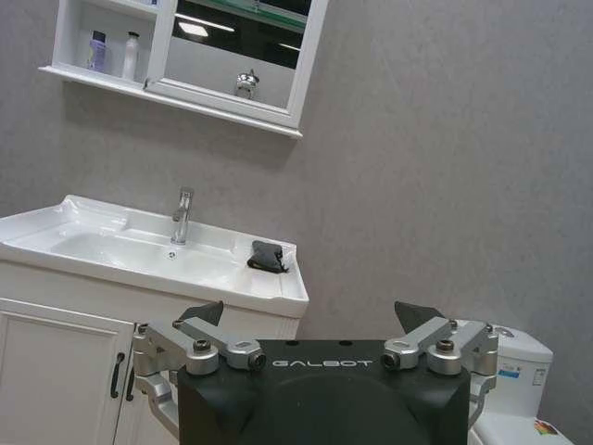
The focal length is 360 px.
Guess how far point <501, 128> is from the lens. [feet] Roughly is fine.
4 ft

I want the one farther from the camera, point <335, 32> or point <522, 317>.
point <522, 317>

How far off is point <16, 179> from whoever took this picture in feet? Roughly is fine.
4 ft

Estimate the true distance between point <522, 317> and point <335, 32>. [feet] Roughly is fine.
4 ft

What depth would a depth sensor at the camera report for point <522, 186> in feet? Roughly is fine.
4 ft

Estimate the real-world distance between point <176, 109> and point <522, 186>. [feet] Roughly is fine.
4 ft

